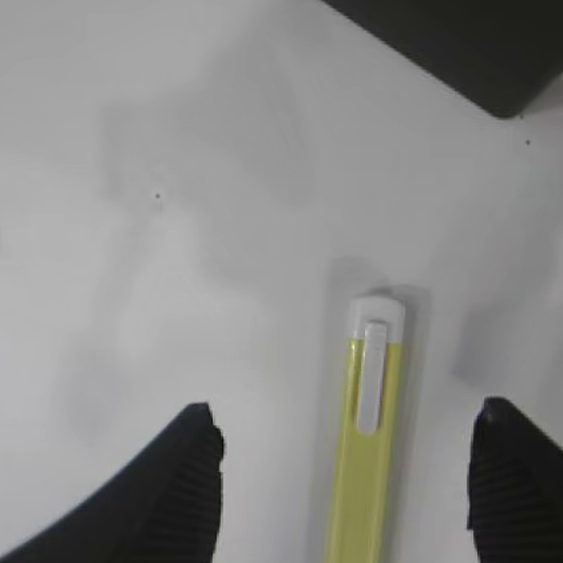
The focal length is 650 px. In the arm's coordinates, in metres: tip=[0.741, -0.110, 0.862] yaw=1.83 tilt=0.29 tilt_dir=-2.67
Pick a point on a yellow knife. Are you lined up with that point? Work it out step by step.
Yellow knife: at (364, 520)
Where the gripper would land: (349, 346)
Gap right in the image ≈ 0.005 m
Gap up in the image ≈ -0.049 m
Image right, in the arm's axes = (cos(yaw), sin(yaw)) = (cos(1.83), sin(1.83)) = (-0.256, 0.967)
Image up, in the arm's axes = (-sin(yaw), cos(yaw)) = (-0.967, -0.256)
Move = gap right × image right + gap up × image up = 0.005 × (-0.256, 0.967) + (-0.049) × (-0.967, -0.256) = (0.046, 0.017) m
Goal = tip + move = (0.741, -0.110) + (0.046, 0.017) = (0.787, -0.093) m
Length of the move = √(0.046² + 0.017²) = 0.049 m
Lined up (within 0.02 m)? 0.049 ≥ 0.02, so no
